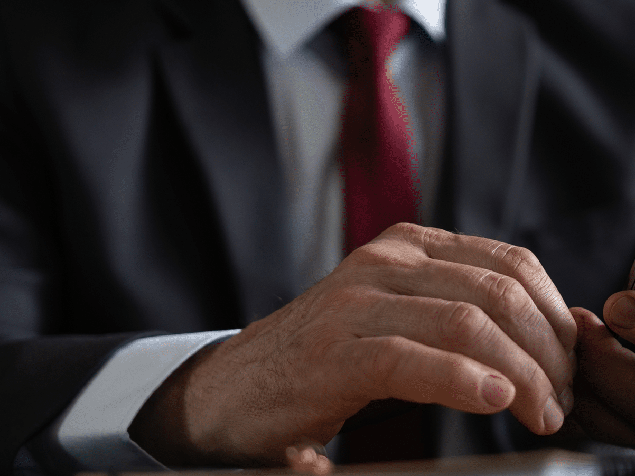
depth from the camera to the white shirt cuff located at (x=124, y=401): 14.4 inches
